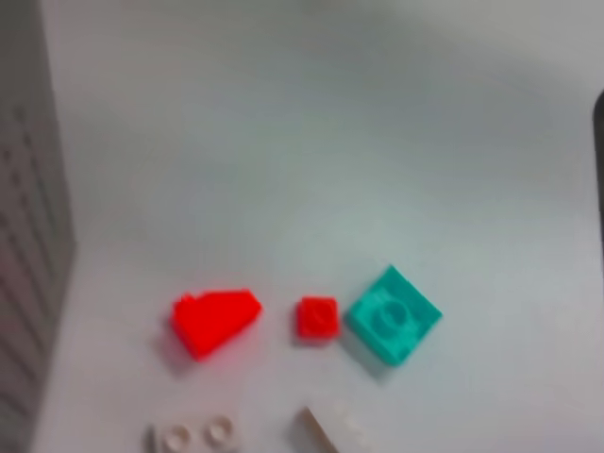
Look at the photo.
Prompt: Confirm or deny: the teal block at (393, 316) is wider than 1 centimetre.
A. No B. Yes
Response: B

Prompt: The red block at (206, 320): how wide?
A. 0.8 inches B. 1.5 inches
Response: A

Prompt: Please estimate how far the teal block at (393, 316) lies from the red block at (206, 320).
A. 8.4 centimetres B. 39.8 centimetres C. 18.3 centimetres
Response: A

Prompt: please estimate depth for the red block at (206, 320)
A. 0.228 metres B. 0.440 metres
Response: A

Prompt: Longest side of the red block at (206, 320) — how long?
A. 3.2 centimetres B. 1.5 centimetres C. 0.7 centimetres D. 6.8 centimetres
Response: A

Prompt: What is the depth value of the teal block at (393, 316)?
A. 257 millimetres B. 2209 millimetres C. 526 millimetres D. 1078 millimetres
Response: A

